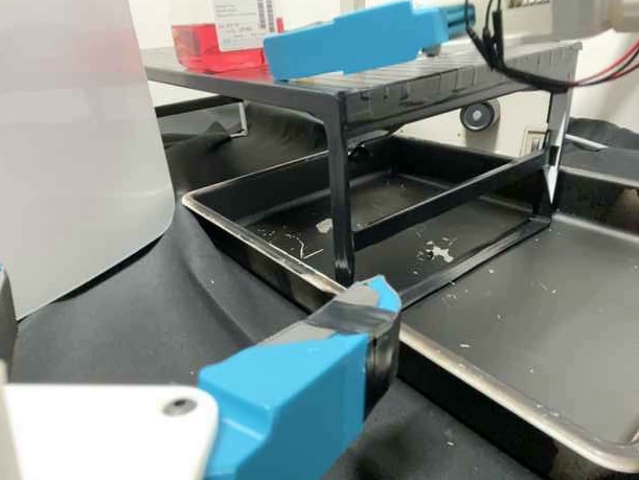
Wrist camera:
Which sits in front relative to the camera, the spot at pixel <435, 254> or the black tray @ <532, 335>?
the black tray @ <532, 335>
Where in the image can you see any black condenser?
I don't see the black condenser anywhere in the frame.
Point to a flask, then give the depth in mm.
No flask in view, so I can't say.
